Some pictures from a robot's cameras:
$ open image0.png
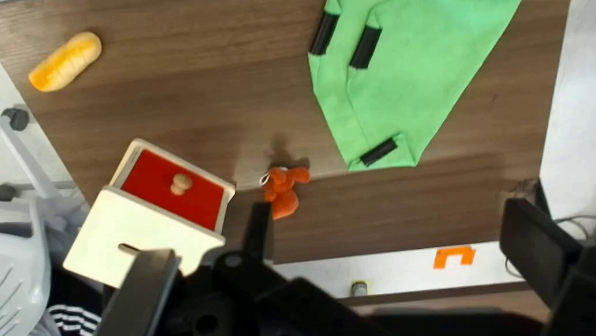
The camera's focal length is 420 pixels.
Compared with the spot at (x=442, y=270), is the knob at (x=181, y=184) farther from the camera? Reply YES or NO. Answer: NO
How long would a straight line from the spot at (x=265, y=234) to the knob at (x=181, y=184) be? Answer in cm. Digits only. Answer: 42.2
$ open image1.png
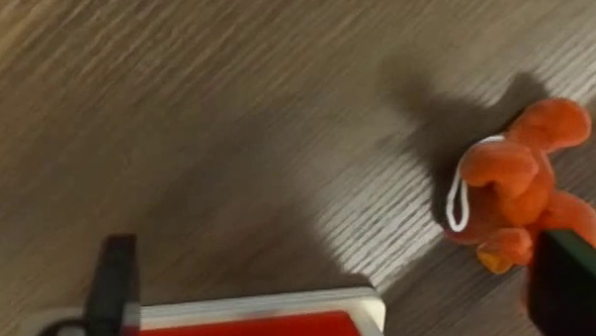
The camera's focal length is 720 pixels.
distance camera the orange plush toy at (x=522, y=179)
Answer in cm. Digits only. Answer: 24.5
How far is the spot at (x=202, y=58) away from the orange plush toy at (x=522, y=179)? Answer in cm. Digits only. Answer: 11.3
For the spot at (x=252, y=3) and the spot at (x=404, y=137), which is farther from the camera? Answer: spot at (x=404, y=137)
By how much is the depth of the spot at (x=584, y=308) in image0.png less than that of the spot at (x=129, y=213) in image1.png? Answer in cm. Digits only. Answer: 18.3
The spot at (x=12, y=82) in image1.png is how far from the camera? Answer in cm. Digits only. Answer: 23.5
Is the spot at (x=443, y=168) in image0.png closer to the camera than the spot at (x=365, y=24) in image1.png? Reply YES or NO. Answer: NO
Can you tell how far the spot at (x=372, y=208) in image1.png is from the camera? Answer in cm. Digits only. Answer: 29.1
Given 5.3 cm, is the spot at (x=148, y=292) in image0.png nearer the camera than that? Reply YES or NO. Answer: NO
